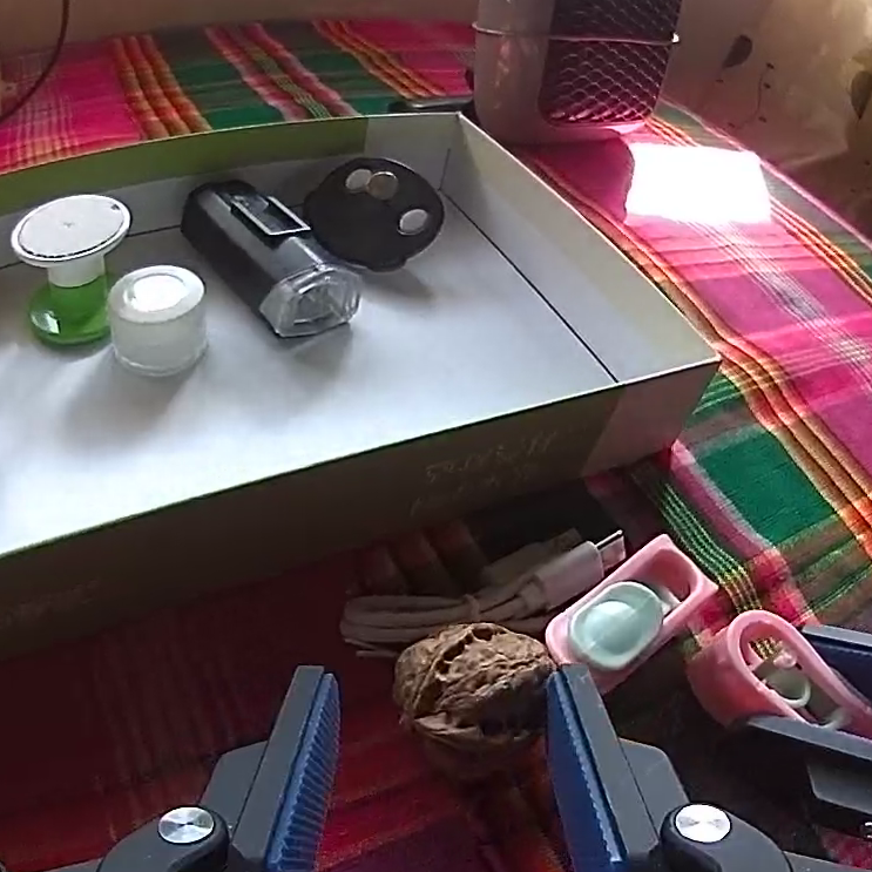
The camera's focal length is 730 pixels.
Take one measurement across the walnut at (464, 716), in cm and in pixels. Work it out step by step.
True size: about 2.8 cm
Edges: (453, 775), (483, 622)
Apparent size = sqrt((483 - 453)^2 + (775 - 622)^2) = 156 px
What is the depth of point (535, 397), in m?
0.202
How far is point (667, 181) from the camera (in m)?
0.332
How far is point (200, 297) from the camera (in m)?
0.177
